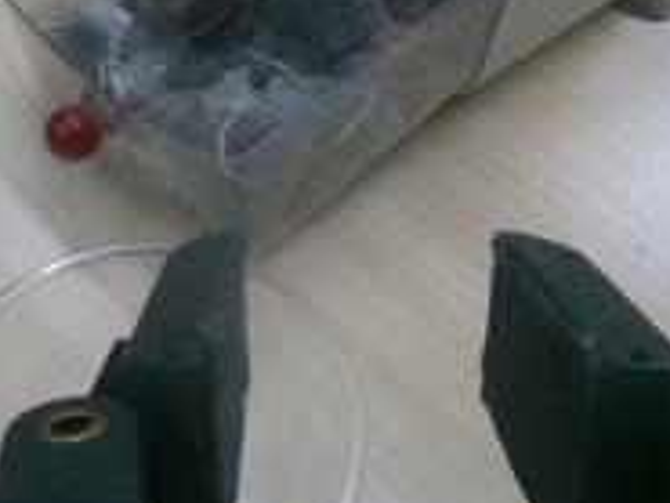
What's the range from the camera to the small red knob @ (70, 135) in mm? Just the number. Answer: 234
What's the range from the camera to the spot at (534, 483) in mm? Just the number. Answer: 88
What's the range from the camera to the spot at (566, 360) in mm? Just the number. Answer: 80
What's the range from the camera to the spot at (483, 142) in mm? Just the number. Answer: 312
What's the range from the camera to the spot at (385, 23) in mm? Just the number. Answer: 266
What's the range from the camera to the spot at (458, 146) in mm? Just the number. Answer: 308
